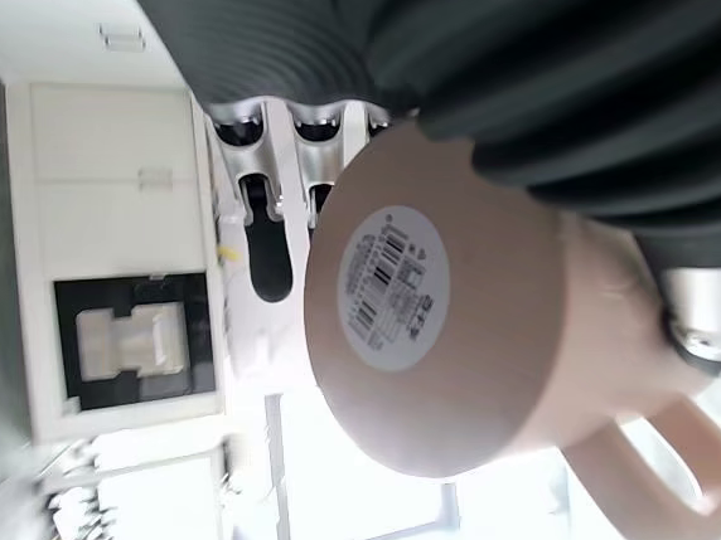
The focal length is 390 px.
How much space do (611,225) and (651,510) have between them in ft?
0.195

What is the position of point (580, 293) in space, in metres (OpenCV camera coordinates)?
(0.037, 0.004, 0.066)

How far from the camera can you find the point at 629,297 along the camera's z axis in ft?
0.230

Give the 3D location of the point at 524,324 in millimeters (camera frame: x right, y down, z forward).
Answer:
(30, 10, 70)

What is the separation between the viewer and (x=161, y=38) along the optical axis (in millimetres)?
77

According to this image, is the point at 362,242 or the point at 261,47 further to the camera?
the point at 362,242

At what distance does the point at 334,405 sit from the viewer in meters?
0.112

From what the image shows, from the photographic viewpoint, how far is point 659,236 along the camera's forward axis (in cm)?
6.0

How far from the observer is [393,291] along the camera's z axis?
0.094m

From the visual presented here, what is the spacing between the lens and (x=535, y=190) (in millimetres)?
65

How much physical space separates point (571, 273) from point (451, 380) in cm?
3.2

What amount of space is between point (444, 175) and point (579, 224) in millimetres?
28

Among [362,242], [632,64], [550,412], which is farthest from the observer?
[362,242]

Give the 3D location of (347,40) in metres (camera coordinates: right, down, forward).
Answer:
(-0.002, -0.036, 0.064)

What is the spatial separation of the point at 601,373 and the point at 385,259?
0.051m

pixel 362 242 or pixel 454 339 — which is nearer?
pixel 454 339

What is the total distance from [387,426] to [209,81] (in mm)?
87

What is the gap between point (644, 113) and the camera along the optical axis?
0.156ft

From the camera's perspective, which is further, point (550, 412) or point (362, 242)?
point (362, 242)

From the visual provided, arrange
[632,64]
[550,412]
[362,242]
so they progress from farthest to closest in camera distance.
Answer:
[362,242]
[550,412]
[632,64]

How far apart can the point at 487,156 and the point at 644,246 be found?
0.032m

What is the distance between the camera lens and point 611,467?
0.263ft

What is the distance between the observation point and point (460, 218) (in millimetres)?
81
